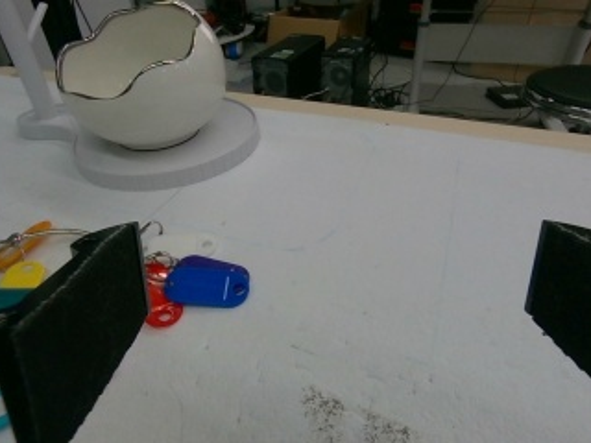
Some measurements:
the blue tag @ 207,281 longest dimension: 45 millimetres
